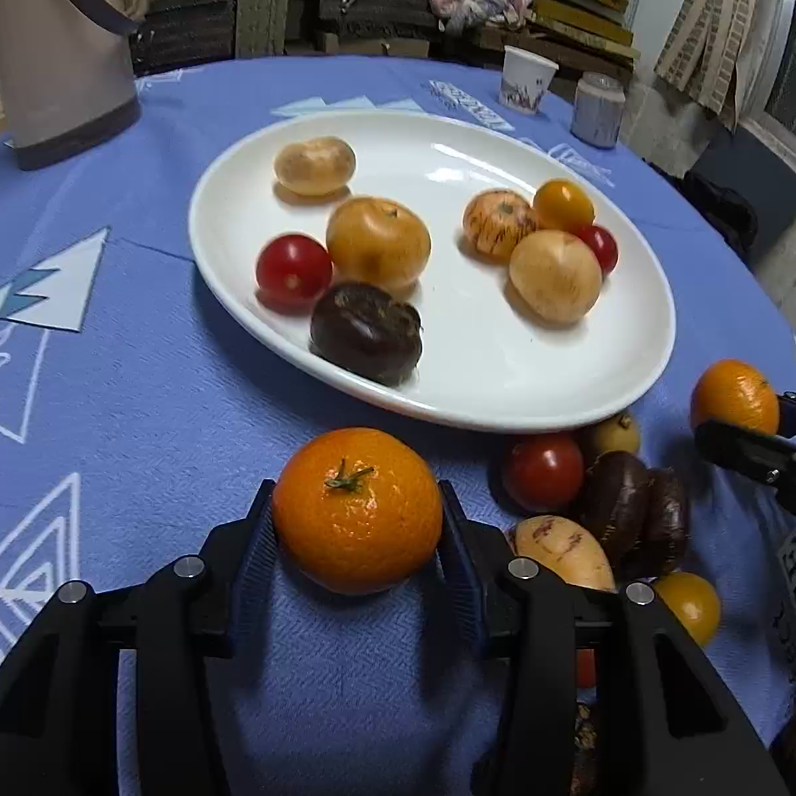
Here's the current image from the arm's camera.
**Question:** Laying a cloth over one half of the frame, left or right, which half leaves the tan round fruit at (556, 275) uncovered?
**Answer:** Left.

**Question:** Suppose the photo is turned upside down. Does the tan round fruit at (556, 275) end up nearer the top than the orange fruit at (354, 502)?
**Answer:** No.

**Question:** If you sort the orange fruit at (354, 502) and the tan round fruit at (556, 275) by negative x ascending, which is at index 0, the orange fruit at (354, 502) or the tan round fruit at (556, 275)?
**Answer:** The tan round fruit.

